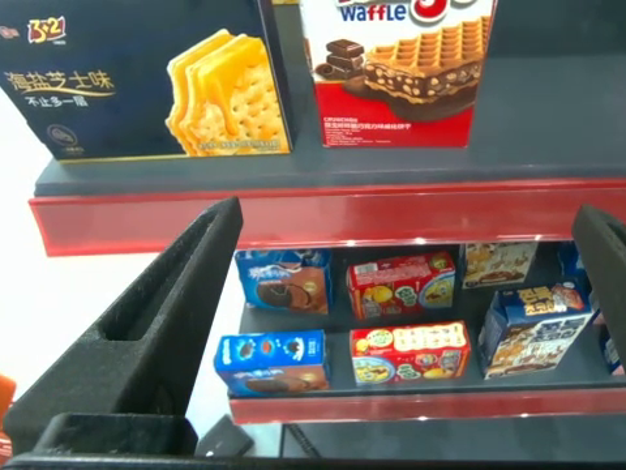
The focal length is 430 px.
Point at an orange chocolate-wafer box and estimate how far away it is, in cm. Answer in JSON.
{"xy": [394, 50], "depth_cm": 23.1}
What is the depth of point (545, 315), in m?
0.46
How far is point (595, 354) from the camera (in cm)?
56.9
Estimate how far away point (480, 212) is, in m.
0.27
